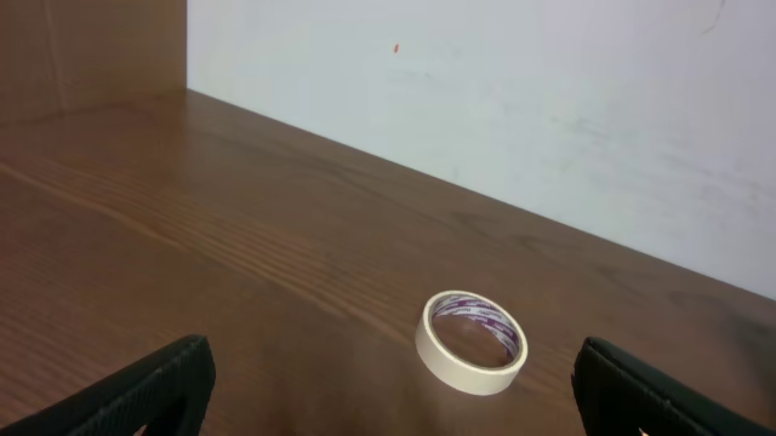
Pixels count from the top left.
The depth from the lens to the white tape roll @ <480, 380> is 29 cm.
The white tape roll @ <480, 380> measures 8 cm across.
